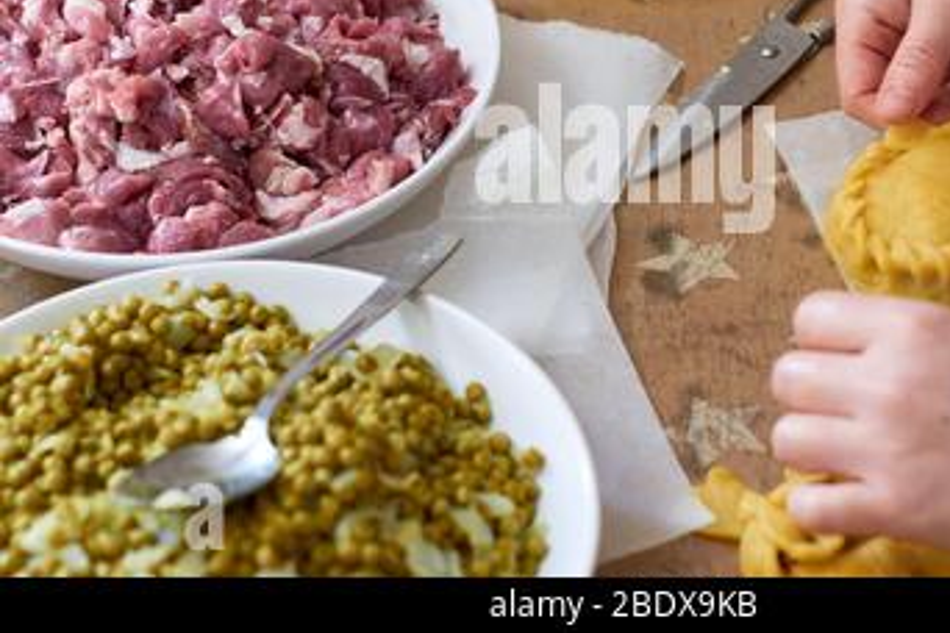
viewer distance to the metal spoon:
99.7 centimetres
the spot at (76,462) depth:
100.2 centimetres
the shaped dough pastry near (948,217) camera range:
113.4 centimetres
